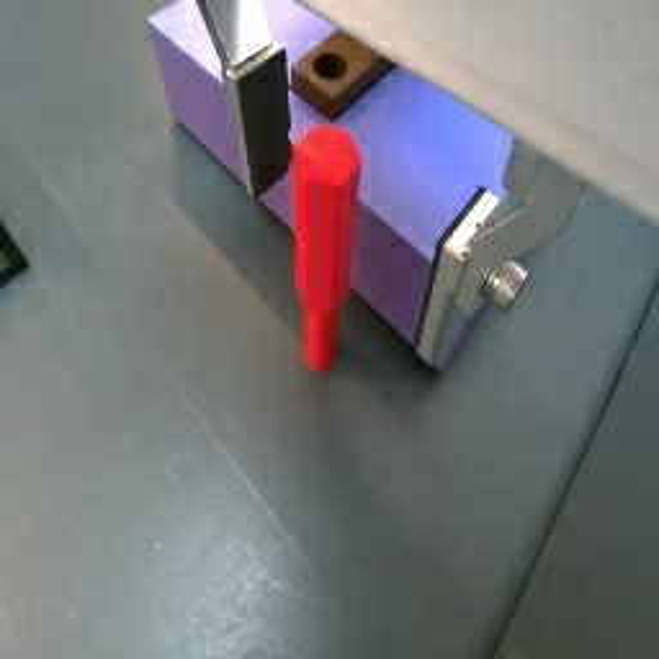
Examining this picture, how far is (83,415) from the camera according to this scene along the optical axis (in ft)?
0.643

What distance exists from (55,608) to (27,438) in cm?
6.3

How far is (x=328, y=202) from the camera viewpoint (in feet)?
0.426

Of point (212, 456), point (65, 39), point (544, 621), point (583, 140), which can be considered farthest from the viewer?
point (65, 39)

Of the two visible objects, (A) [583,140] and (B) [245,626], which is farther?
(B) [245,626]

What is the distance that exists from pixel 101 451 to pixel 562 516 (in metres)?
0.212

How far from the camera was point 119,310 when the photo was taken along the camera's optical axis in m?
0.221

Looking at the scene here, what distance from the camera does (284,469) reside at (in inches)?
7.44

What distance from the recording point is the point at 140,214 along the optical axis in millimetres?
251

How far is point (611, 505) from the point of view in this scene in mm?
167

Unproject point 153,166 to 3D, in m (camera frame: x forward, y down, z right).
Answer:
(0.269, -0.082, -0.114)

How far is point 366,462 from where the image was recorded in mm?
192

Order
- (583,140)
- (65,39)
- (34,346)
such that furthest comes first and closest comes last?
(65,39) > (34,346) > (583,140)

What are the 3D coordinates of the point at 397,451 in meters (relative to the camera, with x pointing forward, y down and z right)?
(0.194, 0.045, 0.037)

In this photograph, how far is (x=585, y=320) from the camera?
230 millimetres

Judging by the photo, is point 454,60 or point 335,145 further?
point 335,145

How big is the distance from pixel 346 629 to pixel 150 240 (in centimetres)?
19.2

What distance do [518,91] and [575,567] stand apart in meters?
0.154

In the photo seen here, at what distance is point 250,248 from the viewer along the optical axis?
243 mm

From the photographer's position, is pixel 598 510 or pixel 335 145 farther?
pixel 598 510

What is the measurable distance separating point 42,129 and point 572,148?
0.331m

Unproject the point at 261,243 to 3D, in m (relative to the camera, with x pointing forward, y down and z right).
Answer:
(0.245, -0.039, -0.037)

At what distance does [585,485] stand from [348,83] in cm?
18.3
